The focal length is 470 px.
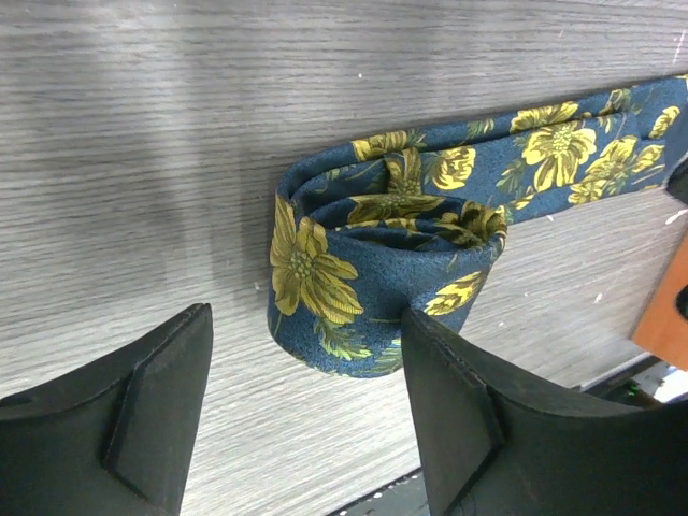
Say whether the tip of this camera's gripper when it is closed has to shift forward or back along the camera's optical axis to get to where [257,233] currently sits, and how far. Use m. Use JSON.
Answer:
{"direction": "forward", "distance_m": 0.019}

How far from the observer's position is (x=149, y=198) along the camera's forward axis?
0.458 feet

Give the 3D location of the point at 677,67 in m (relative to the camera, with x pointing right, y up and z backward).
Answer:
(0.189, 0.108, -0.276)

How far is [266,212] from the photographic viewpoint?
6.51 inches

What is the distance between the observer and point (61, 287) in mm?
136

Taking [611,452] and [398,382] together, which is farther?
[398,382]

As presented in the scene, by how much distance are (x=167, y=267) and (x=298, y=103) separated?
70 millimetres

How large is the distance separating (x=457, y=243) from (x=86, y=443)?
12.2cm

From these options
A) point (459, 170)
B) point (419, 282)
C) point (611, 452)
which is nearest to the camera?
point (611, 452)

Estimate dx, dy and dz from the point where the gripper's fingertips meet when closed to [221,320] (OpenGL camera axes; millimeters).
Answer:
(-34, -5, -27)

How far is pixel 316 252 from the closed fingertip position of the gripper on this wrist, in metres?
0.027

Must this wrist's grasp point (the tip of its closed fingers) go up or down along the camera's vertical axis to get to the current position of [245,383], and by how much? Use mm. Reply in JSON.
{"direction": "down", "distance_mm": 35}

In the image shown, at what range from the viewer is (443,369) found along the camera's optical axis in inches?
4.08

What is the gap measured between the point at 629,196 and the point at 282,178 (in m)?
0.259

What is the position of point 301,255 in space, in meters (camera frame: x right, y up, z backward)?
(-0.013, 0.001, -0.136)

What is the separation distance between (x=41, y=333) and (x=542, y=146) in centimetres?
21.6

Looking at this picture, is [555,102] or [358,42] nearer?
[358,42]

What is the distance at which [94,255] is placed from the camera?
0.138m

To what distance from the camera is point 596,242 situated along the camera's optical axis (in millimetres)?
316

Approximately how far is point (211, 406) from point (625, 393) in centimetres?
41.3

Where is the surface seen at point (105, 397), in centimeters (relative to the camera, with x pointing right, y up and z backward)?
(-3.9, -2.3, -7.3)

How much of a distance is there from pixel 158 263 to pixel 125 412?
80 millimetres

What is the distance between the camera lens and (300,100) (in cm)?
15.4

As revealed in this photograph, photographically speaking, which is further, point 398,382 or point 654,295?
point 654,295

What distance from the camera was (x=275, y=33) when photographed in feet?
0.460

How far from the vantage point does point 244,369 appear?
0.631 feet

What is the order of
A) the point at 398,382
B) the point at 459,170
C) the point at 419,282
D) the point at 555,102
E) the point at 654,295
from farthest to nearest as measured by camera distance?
the point at 654,295, the point at 398,382, the point at 555,102, the point at 459,170, the point at 419,282
